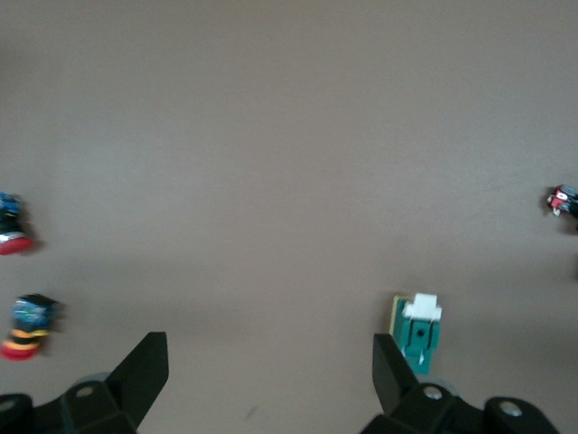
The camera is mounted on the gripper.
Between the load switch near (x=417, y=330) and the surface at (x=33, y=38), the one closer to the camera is the load switch near (x=417, y=330).
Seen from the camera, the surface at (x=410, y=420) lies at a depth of 8.9 cm.
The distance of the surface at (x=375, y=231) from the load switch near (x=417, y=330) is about 12.4 cm.
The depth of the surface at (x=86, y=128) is 45.2 cm.
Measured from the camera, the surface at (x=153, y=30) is 44.8 cm away.
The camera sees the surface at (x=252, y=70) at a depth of 44.1 cm.
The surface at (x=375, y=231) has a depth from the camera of 43.5 cm.
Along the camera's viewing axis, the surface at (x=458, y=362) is 43.1 cm out.
